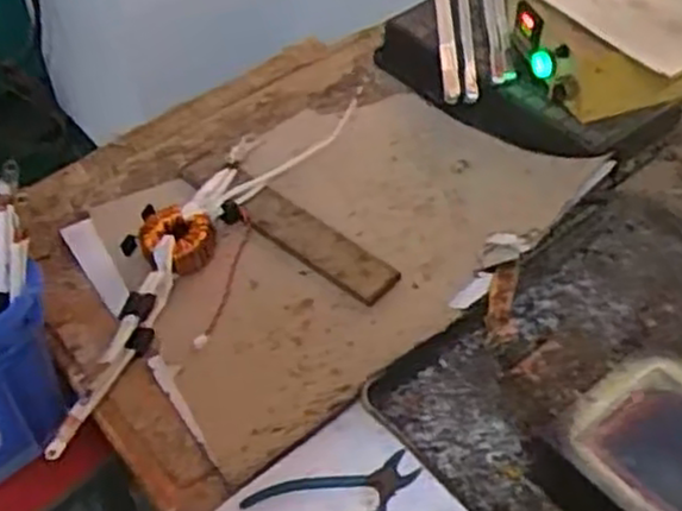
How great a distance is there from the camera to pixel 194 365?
0.848m

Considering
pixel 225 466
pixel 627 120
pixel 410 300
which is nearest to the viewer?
pixel 225 466

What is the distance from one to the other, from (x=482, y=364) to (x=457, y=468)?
0.119 m

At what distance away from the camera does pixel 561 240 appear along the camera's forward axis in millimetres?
920

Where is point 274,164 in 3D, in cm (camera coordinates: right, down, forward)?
(-8.0, -10.9, 101.7)

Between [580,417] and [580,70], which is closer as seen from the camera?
[580,417]

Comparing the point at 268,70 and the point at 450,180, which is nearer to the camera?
the point at 450,180

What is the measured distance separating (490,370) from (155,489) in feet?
1.083

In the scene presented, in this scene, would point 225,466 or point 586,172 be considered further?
point 586,172

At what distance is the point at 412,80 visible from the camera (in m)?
1.110

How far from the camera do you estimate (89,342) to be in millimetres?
896

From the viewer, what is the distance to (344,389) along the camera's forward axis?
800mm

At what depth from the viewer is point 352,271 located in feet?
2.990

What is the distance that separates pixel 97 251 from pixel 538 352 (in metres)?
0.493

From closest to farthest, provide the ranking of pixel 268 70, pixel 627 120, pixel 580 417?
pixel 580 417 → pixel 627 120 → pixel 268 70

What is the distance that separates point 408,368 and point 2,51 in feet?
5.125

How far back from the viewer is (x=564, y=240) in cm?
91.6

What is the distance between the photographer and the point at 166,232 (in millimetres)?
913

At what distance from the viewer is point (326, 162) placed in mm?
1032

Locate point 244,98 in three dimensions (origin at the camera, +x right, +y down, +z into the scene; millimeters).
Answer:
(-125, -204, 1099)

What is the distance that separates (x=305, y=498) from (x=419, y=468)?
10.1 cm

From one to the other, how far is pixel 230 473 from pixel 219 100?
20.65 inches

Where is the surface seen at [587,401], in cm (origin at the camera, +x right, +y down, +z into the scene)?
(19.6, 11.6, 68.8)
